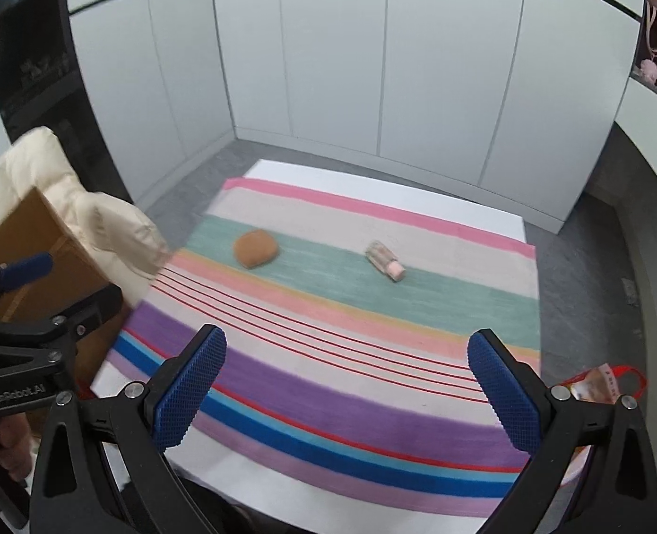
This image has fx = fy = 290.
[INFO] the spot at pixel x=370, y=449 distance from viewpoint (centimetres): 25.8
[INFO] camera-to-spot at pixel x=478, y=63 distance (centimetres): 71.1
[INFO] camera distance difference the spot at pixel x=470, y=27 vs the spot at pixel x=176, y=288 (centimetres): 23.6
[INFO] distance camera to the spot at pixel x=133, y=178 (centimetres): 107.8
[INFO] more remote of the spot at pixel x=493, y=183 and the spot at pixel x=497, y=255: spot at pixel x=493, y=183
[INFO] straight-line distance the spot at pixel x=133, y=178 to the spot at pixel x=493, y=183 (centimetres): 159.5
